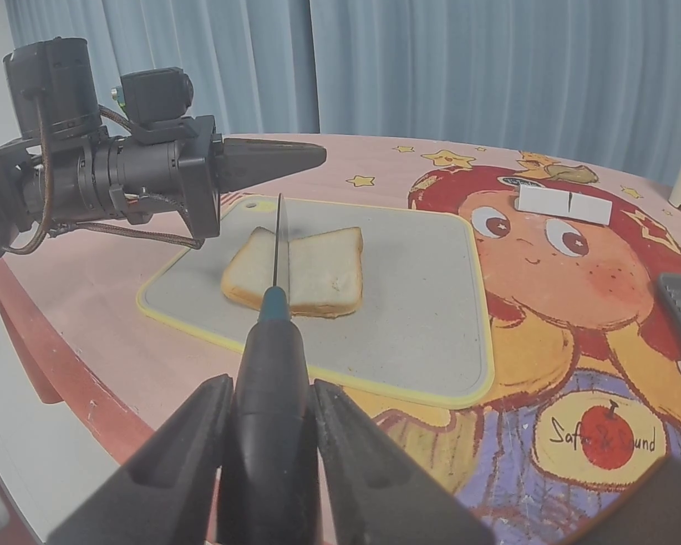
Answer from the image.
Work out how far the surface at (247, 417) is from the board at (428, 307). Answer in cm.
15.2 centimeters

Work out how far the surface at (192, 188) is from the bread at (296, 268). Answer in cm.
10.5 centimeters

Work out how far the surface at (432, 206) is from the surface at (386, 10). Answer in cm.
84.0 centimeters

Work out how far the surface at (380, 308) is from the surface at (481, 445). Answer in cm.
10.1 centimeters

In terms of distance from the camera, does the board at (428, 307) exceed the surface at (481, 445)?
Yes

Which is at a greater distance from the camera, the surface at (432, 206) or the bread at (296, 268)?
The surface at (432, 206)

